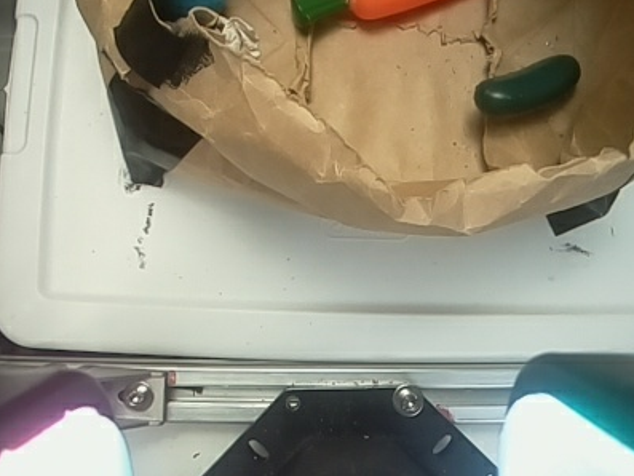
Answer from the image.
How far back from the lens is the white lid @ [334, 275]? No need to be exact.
278 mm
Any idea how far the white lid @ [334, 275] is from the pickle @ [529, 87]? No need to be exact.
136 mm
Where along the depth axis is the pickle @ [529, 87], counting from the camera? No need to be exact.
261 mm
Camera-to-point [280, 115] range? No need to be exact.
163 mm
